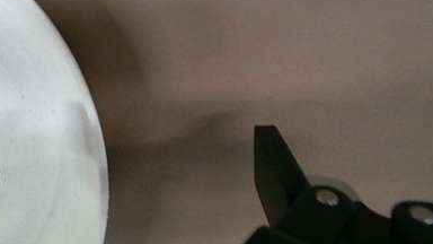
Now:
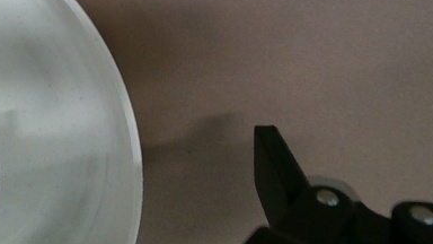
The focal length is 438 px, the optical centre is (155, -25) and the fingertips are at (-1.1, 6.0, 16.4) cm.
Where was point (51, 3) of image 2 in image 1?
[25, 18]
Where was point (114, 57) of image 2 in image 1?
[84, 73]
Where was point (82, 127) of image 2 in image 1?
[54, 138]
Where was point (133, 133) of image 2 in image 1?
[99, 141]
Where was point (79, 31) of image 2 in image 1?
[52, 46]
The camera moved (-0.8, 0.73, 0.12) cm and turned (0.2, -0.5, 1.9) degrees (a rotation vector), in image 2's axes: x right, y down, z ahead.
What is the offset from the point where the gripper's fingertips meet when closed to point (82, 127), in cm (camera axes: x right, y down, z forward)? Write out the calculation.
Same point in image 1: (54, 138)
Lens distortion: small
Without the rotation = (54, 138) rotated by (-0.2, 0.5, -1.9) degrees = (63, 143)
Disparity in x = 63 - 82 = -19 px
Pixels from centre = 63 - 155 = -92 px
Depth = (focal length * move right - pixels from centre * move ahead) / disparity = (438 * (-0.8) - (-92) * 0.12) / (-19) = (-350.4 - (-11.04)) / (-19) = -339.36 / (-19) = 17.9 cm
Right of the camera = (x - centre x) * depth / focal length = (82 - 155) * 17.9 / 438 = -3.0 cm
Down from the camera = (y - centre y) * depth / focal length = (127 - (-25)) * 17.9 / 438 = 6.2 cm
From the fingertips = (right, down, depth) - fingertips = (-3.0, 6.2, 17.9) - (-1.1, 6.0, 16.4) = (-1.9, 0.2, 1.5) cm
Is that point where the fingertips would close? maybe
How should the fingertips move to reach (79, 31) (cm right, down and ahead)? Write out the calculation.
Same point in image 1: (52, 46)
Lens distortion: small
Without the rotation = (52, 46) rotated by (-0.2, 0.5, -1.9) degrees = (58, 51)
Disparity in x = 58 - 79 = -21 px
Pixels from centre = 58 - 155 = -97 px
Depth = (focal length * move right - pixels from centre * move ahead) / disparity = (438 * (-0.8) - (-97) * 0.12) / (-21) = (-350.4 - (-11.64)) / (-21) = -338.76 / (-21) = 16.1 cm
Right of the camera = (x - centre x) * depth / focal length = (79 - 155) * 16.1 / 438 = -2.8 cm
Down from the camera = (y - centre y) * depth / focal length = (31 - (-25)) * 16.1 / 438 = 2.1 cm
From the fingertips = (right, down, depth) - fingertips = (-2.8, 2.1, 16.1) - (-1.1, 6.0, 16.4) = (-1.7, -3.9, -0.3) cm
Is that point where the fingertips would close? no
